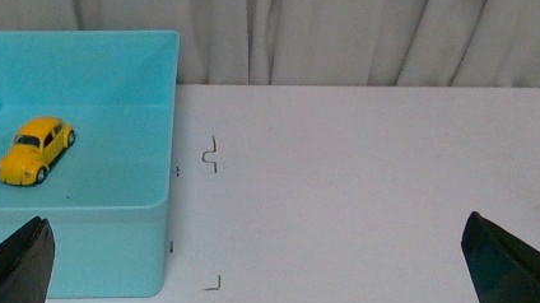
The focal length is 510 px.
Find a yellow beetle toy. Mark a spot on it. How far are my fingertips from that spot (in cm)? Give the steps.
Where the fingertips would meet: pixel (249, 221), depth ≈ 10.2 cm
Yellow beetle toy: pixel (36, 152), depth ≈ 49.9 cm
Forward = object depth − fingertip depth = 49.9 − 10.2 = 39.7 cm
Right of the fingertips ≈ -17.4 cm
Down from the fingertips ≈ 1.6 cm
Total distance = √(forward² + right² + down²) = √(39.7² + (-17.4)² + 1.6²) = 43.4 cm
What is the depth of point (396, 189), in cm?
51.7
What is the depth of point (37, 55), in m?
0.602
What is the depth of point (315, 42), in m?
0.624
